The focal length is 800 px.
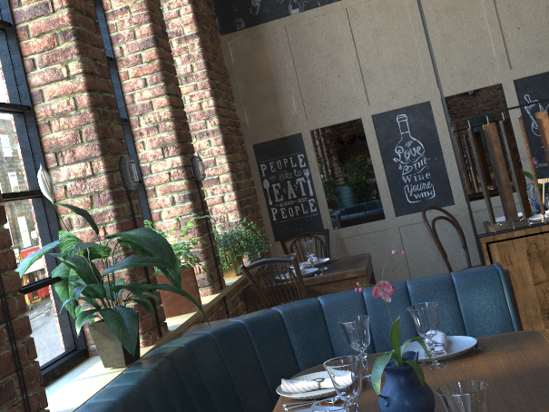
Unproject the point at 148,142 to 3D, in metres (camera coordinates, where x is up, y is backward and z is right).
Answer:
(0.34, -4.27, -0.67)

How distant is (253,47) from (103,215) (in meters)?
3.40

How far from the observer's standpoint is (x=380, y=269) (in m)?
6.15

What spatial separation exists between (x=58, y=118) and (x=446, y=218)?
3.50 metres

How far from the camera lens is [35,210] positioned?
3.00 meters

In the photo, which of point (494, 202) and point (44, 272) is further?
point (494, 202)

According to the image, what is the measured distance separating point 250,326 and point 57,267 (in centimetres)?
81

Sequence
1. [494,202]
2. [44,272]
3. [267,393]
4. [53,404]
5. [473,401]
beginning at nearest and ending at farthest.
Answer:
1. [473,401]
2. [53,404]
3. [44,272]
4. [267,393]
5. [494,202]

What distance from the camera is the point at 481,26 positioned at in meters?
5.95

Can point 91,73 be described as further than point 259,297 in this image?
No

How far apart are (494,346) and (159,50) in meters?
2.37

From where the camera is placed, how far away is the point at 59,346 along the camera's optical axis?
2.95 m

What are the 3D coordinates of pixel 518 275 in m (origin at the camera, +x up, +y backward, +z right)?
(-0.34, -4.30, 1.20)

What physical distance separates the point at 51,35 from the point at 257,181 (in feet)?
10.8

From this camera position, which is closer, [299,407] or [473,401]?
[473,401]

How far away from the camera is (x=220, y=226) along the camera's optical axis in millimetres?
5482

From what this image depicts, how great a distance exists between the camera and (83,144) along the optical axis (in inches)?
120

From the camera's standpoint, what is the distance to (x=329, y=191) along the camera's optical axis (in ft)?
20.2

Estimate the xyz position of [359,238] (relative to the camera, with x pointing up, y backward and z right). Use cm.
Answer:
(-24, -616, 62)

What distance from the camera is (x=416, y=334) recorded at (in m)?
3.26

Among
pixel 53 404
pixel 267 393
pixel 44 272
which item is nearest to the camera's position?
pixel 53 404

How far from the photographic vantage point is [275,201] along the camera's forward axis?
20.4 ft

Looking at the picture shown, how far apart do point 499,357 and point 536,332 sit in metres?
0.28
